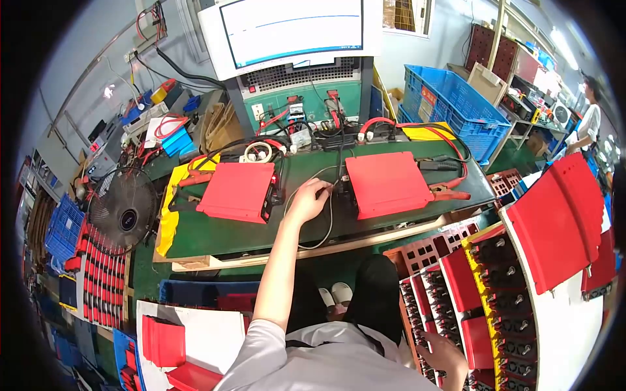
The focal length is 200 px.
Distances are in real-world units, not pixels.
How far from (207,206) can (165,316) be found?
2.084ft

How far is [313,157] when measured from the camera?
0.611 metres

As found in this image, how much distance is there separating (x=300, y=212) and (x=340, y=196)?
4.57 inches

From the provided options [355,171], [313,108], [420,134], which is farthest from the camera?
[313,108]

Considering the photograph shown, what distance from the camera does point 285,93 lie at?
0.684 meters

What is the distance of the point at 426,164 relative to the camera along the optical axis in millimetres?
524

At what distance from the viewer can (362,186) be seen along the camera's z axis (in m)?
0.480

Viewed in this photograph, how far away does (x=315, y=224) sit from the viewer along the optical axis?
501 millimetres

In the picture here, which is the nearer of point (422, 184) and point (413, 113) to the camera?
point (422, 184)

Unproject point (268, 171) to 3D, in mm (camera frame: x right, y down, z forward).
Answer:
(-143, -101, 527)

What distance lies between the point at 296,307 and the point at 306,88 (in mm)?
843

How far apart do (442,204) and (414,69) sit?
84.9cm

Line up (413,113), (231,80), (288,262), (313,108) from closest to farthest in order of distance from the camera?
1. (288,262)
2. (231,80)
3. (313,108)
4. (413,113)

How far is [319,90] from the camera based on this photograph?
0.695 m

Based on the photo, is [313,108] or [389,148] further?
[313,108]

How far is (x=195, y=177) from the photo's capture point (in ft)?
1.848

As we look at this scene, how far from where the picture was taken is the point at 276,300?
38.7 centimetres

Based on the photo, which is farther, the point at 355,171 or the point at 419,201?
the point at 355,171

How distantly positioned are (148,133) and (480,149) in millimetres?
1830

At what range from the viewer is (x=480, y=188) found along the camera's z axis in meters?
0.524

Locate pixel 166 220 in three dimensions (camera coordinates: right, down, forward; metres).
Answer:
(-0.529, 0.041, 0.534)

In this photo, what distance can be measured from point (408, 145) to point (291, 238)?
0.522m

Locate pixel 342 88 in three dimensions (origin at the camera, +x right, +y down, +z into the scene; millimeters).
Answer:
(86, -488, 706)
